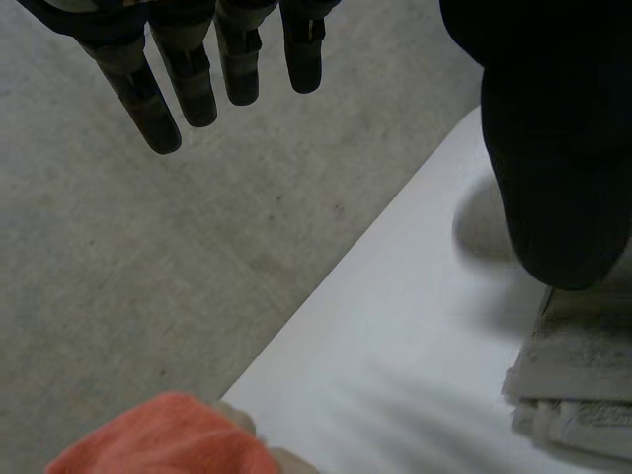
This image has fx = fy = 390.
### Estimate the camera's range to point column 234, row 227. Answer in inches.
Roughly 26.5 inches from the viewpoint.

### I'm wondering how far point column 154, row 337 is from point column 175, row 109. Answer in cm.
That's roughly 37.5 centimetres.

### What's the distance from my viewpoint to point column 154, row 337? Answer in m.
The camera is 0.605 metres from point column 154, row 337.

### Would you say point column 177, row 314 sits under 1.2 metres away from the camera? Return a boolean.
True

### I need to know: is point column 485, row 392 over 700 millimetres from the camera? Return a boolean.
False

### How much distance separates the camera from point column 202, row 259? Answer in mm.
648 millimetres or so.

